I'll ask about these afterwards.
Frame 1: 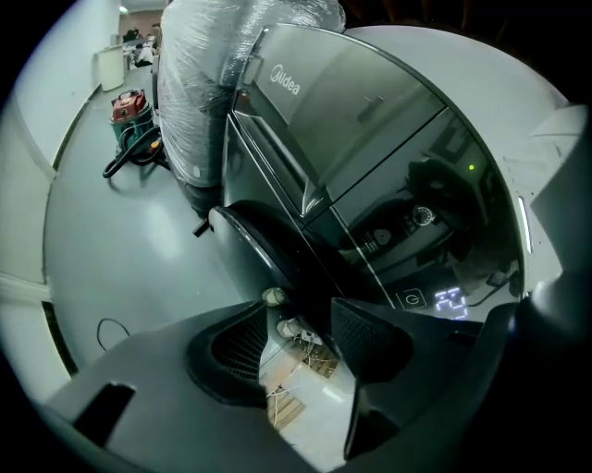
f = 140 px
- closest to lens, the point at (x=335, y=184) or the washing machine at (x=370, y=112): the washing machine at (x=370, y=112)
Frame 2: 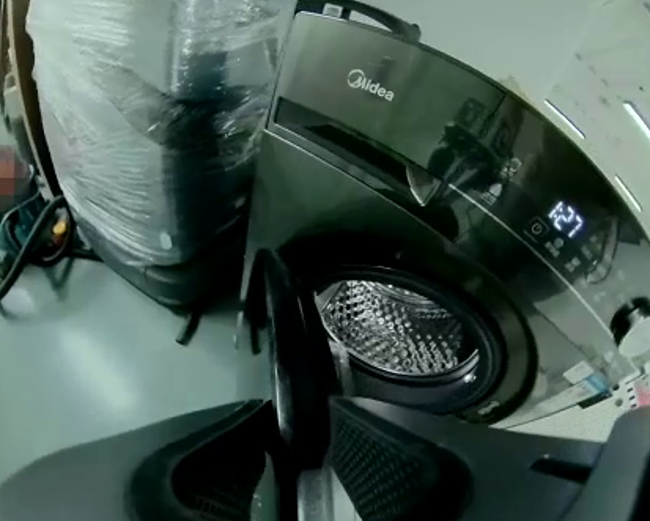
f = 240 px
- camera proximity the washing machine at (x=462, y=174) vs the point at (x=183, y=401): the washing machine at (x=462, y=174)
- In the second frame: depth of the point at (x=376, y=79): 7.5 in
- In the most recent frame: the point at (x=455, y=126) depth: 7.1 in
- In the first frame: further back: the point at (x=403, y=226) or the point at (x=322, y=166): the point at (x=322, y=166)
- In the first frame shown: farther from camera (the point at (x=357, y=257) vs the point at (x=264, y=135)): the point at (x=264, y=135)
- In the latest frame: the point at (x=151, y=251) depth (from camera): 21.7 in
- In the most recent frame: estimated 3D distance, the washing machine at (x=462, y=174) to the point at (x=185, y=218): 23.5 in
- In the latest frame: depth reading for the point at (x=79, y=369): 19.5 in
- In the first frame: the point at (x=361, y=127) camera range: 2.5 in
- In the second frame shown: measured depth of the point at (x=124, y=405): 19.7 in
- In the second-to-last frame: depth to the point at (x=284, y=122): 3.9 in
